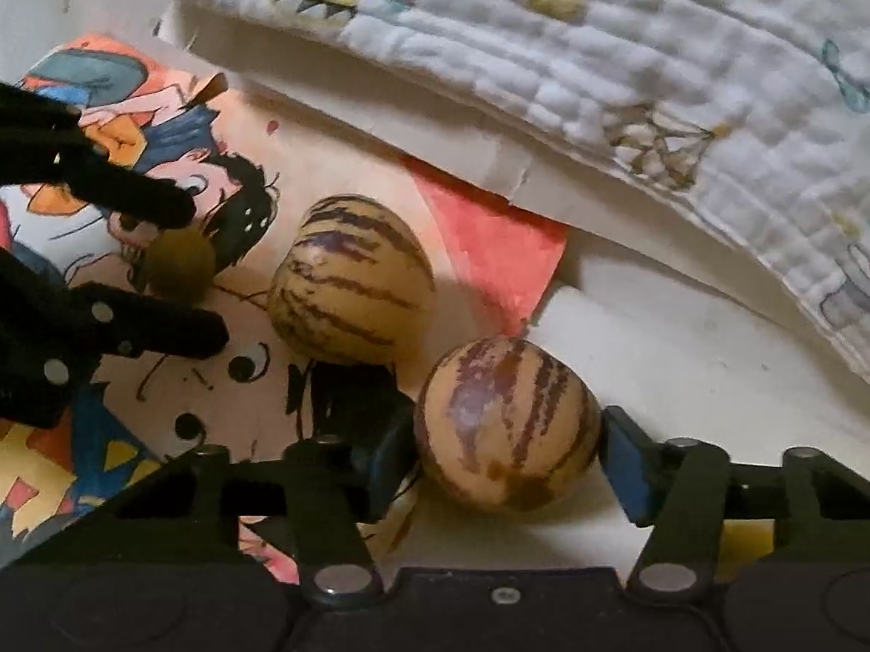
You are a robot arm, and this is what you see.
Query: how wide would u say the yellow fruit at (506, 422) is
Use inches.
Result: Around 1.7 inches across.
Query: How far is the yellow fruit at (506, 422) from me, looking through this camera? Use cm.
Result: It's roughly 12.0 centimeters from the lens.
